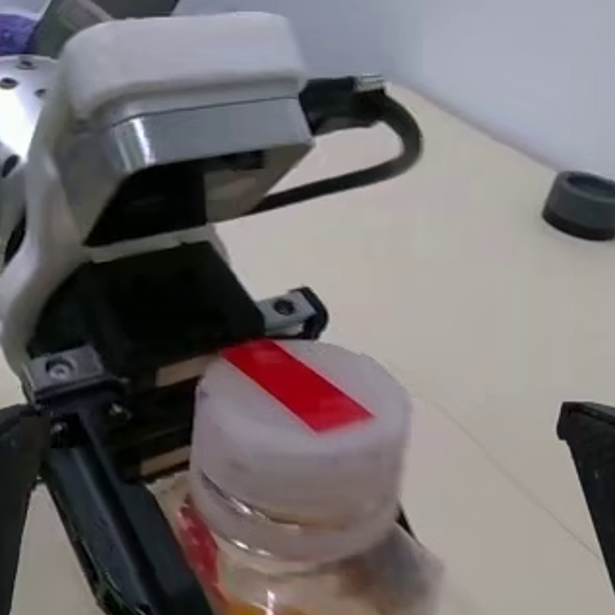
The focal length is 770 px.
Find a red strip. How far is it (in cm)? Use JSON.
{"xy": [307, 394], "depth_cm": 14.3}
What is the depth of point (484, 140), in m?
0.828
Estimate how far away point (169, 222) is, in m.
0.169
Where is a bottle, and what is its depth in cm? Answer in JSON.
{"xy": [321, 586], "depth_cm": 14.4}
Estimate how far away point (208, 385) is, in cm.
14.7
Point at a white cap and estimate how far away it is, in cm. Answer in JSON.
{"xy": [295, 491], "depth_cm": 13.5}
